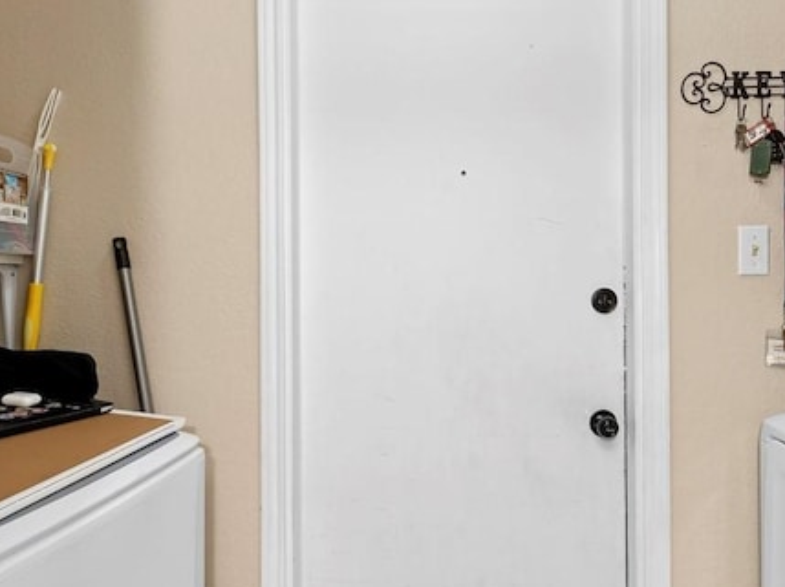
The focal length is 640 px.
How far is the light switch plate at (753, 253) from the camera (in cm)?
141.1
